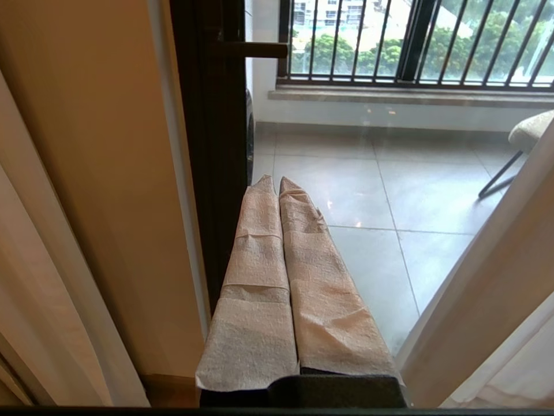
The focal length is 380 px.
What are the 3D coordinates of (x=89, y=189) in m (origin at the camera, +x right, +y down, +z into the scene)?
(-0.313, -0.030, 0.603)

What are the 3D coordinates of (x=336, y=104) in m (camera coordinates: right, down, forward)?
(0.296, -0.513, 1.934)

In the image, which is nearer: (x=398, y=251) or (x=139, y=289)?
(x=139, y=289)

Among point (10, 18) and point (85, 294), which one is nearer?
point (10, 18)

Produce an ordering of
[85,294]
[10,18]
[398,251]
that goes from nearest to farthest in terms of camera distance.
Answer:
[10,18] → [85,294] → [398,251]

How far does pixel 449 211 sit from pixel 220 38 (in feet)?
4.674

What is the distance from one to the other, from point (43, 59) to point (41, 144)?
5.47 inches

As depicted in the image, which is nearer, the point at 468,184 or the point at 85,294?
the point at 85,294

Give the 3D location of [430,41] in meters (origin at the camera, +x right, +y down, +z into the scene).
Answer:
(0.714, -0.777, 1.836)

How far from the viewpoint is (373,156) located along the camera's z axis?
1.906 metres

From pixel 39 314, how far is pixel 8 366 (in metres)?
0.229

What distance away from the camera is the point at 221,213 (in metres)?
0.765

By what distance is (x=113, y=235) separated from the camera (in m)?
0.669

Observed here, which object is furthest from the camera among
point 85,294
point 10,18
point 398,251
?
point 398,251

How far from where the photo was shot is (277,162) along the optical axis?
6.105 ft

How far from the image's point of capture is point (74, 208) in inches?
24.79

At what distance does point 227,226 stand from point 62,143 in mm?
355

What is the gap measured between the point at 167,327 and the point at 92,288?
0.891ft

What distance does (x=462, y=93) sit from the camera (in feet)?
6.230

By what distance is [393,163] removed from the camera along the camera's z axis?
6.132 feet

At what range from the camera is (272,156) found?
1.892 m

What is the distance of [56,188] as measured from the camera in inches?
23.70

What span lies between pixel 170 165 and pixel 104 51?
181 millimetres
